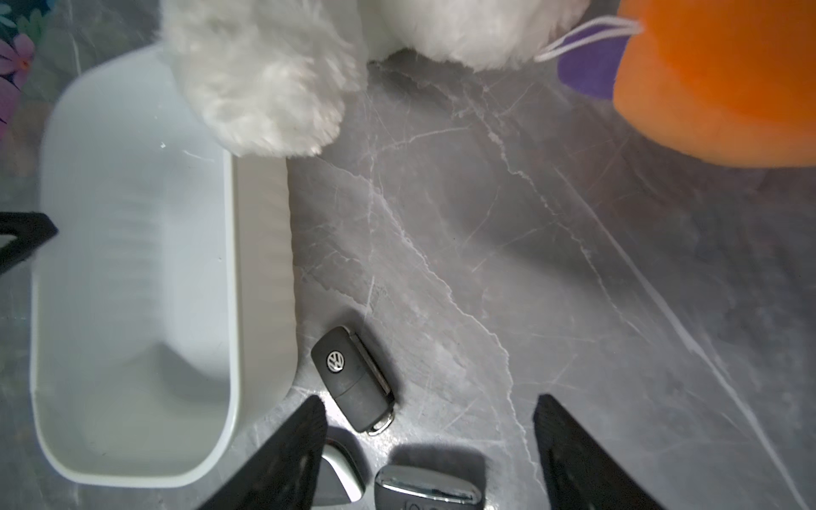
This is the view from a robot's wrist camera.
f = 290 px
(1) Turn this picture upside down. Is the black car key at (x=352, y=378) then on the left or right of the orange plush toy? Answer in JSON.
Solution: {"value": "right"}
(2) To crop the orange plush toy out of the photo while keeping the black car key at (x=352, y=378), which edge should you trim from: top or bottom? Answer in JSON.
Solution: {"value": "top"}
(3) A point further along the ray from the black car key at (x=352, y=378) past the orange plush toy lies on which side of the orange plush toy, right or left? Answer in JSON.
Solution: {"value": "right"}
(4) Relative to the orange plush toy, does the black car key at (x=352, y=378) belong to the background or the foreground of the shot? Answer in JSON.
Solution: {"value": "the background"}
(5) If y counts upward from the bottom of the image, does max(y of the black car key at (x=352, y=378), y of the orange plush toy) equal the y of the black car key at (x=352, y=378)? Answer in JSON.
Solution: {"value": "no"}
